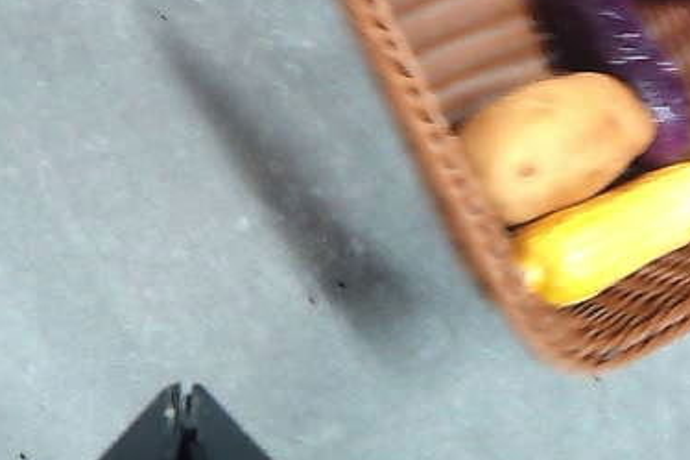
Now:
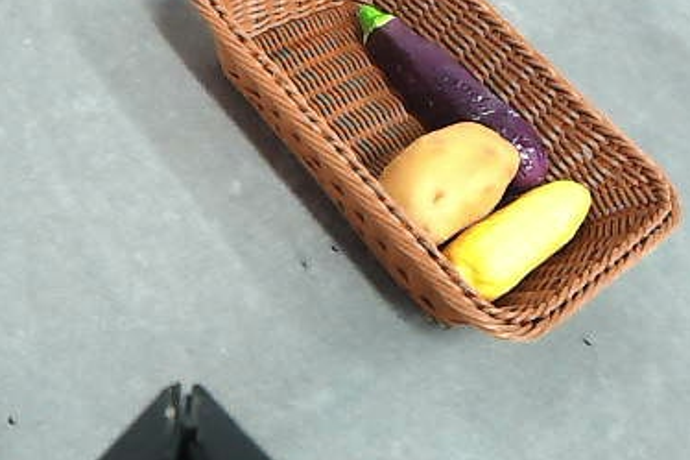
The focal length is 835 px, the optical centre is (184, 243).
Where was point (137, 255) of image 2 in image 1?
[147, 292]
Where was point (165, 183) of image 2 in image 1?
[174, 221]
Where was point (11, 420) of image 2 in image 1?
[23, 454]
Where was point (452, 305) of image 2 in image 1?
moved
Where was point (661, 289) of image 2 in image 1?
hidden
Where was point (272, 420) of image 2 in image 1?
[281, 455]
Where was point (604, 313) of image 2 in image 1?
hidden
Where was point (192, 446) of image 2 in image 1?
on the gripper
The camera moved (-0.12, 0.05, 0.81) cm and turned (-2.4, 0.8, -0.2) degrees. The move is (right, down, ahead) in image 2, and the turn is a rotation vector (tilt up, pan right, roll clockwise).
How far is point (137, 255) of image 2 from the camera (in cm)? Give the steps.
In image 1: (147, 292)
Lens distortion: small
Without the rotation = (147, 292) rotated by (2.4, -0.8, 0.2) degrees = (135, 257)
Shift in x = 135 - 137 = -2 px, too small to triangulate
Estimated depth ≈ 46.4 cm
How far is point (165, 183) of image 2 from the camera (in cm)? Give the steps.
In image 1: (174, 221)
Lens distortion: small
Without the rotation = (174, 221) rotated by (2.4, -0.8, 0.2) degrees = (162, 186)
Shift in x = 162 - 165 = -3 px, too small to triangulate
Estimated depth ≈ 49.5 cm
